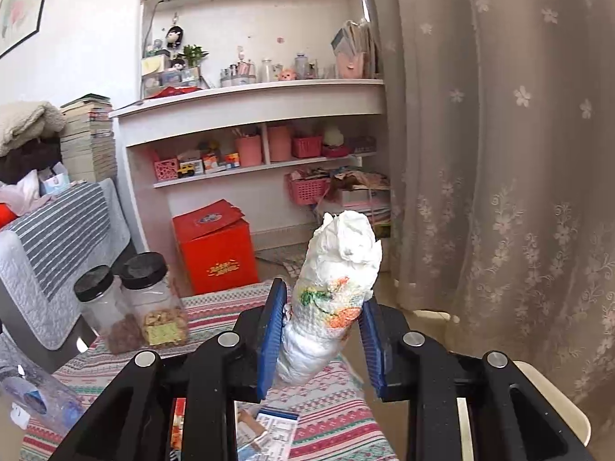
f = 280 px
Set the gripper width for the smaller tissue wad: how wide is it?
[a] 1 in [b] 4 in [c] 2 in [d] 9 in
Answer: [a] 1 in
What's the camera depth reading for the smaller tissue wad?
[a] 4 in [b] 3 in
Answer: [a] 4 in
